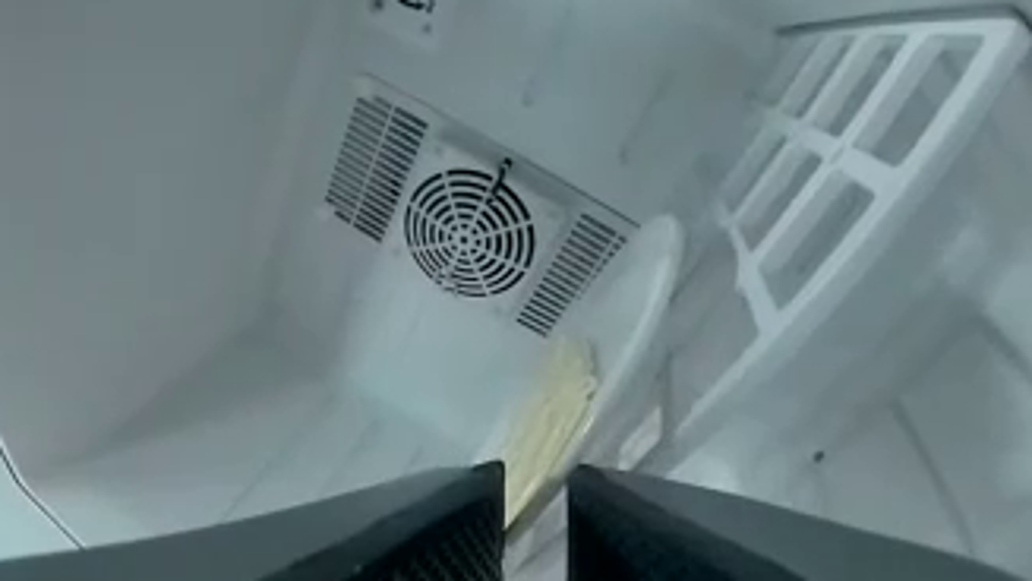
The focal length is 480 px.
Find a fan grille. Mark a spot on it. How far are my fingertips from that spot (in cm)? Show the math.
Where the fingertips would meet: pixel (510, 463), depth ≈ 10.7 cm
Fan grille: pixel (471, 241), depth ≈ 27.4 cm
Forward = object depth − fingertip depth = 27.4 − 10.7 = 16.7 cm
Right of the fingertips ≈ -3.2 cm
Down from the fingertips ≈ -5.1 cm
Straight-line distance = √(forward² + right² + down²) = √(16.7² + (-3.2)² + (-5.1)²) = 17.8 cm
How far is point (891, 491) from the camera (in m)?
0.189
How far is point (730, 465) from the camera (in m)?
0.302
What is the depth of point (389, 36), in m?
0.247
